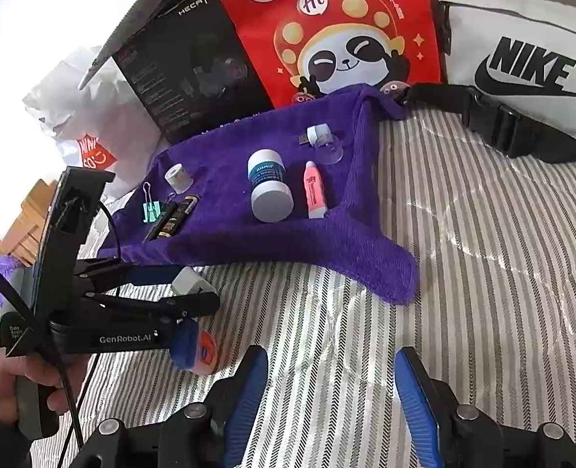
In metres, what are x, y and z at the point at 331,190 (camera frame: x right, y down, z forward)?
(0.038, -0.039, 0.268)

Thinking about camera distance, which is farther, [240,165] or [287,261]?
[240,165]

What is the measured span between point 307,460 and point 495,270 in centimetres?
16.8

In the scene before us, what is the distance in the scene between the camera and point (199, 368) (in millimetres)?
189

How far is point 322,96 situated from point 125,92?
34.3cm

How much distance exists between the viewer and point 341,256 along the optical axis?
0.199m

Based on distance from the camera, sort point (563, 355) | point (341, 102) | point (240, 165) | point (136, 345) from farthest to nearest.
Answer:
point (240, 165), point (341, 102), point (136, 345), point (563, 355)

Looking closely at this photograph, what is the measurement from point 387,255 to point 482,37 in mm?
263

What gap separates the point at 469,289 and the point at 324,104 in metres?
0.267

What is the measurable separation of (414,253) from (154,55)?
443 mm

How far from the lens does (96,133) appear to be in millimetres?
399

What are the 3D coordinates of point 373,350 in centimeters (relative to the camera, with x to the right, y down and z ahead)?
(5.0, 6.9, 16.5)

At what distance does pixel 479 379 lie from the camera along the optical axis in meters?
0.125

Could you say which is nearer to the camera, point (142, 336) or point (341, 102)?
point (142, 336)

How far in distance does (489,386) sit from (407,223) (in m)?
0.132

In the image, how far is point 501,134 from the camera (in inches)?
8.41

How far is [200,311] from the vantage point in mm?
224

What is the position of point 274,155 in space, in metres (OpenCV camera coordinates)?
(-0.015, -0.078, 0.294)

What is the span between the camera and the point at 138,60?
372 mm

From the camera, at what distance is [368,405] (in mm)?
144

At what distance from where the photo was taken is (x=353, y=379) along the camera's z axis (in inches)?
6.24

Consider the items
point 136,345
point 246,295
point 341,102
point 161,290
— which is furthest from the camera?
point 341,102

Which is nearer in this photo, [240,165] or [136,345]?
[136,345]
